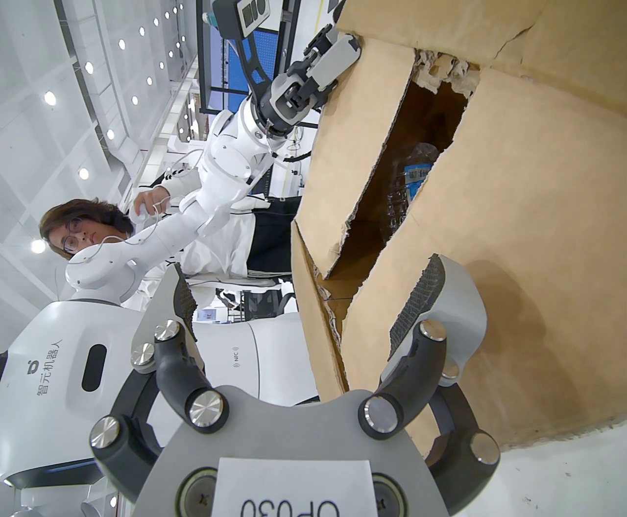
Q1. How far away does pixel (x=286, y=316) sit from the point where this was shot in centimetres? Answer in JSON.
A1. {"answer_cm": 54.7}

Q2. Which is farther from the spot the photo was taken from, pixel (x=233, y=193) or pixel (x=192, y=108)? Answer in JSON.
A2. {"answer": "pixel (x=192, y=108)"}

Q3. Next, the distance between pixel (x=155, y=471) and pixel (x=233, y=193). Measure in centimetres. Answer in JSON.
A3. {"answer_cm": 41.8}

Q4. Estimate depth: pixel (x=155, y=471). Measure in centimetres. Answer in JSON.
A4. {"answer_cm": 4.9}

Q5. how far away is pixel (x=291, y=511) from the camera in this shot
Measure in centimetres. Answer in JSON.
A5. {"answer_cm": 4.4}

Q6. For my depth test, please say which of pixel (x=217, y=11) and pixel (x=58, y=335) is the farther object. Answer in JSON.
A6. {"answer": "pixel (x=58, y=335)"}

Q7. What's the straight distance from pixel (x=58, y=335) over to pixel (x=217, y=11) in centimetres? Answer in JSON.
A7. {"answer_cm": 48.4}

